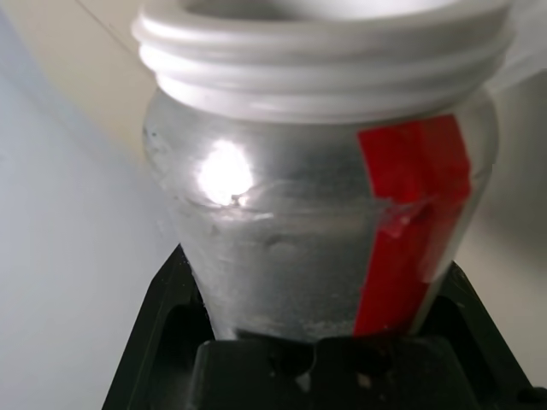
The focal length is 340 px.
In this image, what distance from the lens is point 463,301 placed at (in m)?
0.077

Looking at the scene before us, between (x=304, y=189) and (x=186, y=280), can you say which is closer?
(x=304, y=189)

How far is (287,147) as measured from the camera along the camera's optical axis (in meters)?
0.062

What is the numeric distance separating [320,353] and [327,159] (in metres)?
0.037

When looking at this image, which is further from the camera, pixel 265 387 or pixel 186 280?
pixel 186 280

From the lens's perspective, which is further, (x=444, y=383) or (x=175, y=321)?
(x=175, y=321)

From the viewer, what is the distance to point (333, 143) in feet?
0.207

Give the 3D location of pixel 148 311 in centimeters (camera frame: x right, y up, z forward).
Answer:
(-3.1, -2.6, 8.3)

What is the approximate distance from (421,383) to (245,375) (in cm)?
3.1

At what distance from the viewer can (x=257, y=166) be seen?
0.206 feet

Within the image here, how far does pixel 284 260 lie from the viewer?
0.217 feet

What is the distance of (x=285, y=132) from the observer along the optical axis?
0.206 feet

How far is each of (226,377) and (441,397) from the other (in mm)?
37

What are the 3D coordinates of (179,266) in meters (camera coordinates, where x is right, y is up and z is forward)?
(-0.026, -0.016, 0.093)

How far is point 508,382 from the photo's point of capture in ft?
0.211

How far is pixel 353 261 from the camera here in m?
0.065

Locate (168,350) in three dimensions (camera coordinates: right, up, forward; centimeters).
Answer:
(-2.4, -3.4, 7.8)

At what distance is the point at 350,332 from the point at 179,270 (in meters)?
0.047

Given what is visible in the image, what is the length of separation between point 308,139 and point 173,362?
0.194 feet

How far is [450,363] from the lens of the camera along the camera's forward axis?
6.0 cm
